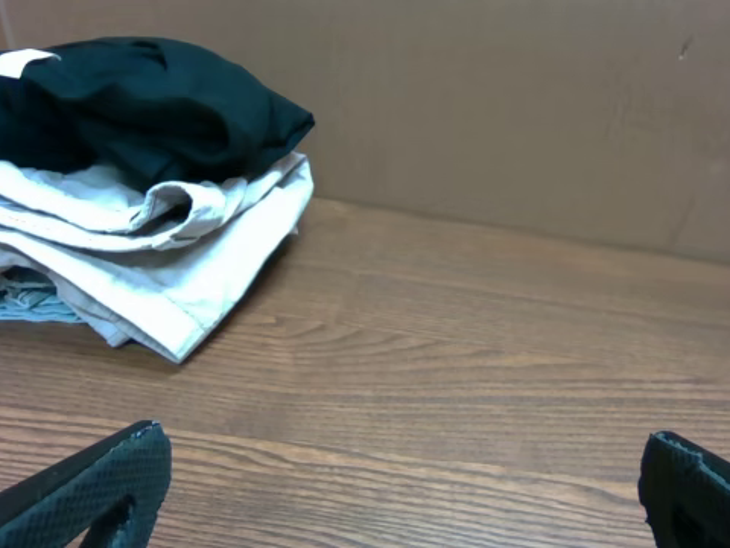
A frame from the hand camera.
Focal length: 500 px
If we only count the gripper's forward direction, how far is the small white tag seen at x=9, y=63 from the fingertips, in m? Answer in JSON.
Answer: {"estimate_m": 0.277}
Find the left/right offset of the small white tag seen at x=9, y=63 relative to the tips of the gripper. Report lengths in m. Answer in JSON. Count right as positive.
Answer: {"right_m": -0.261}
